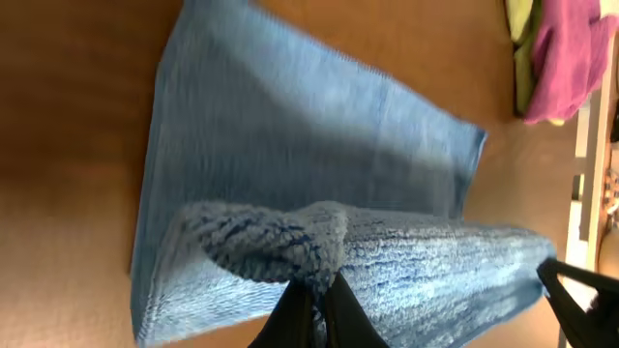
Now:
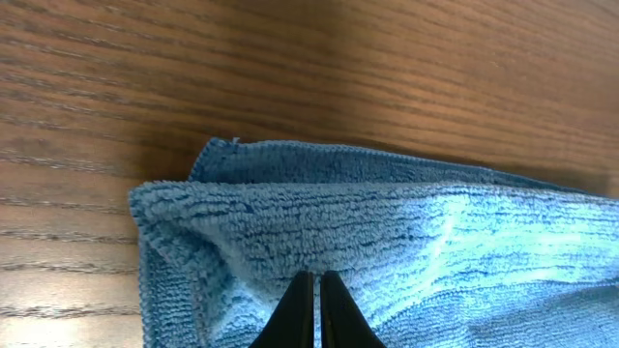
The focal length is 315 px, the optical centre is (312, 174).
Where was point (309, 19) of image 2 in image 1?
out of view
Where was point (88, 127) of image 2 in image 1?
out of view
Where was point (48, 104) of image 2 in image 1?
out of view
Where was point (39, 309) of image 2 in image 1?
out of view
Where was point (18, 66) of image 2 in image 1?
out of view
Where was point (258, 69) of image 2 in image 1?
out of view
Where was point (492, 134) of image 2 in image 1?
[331, 19]
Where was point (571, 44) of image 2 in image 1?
out of view
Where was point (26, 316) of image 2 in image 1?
out of view
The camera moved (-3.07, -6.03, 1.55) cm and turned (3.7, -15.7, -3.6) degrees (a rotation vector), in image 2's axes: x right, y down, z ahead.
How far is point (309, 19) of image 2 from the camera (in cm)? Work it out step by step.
Same point in image 1: out of view, so can't triangulate
Estimated depth ≈ 12.8 cm
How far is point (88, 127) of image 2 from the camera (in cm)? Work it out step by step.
Same point in image 1: out of view, so can't triangulate
Estimated depth ≈ 9.9 cm
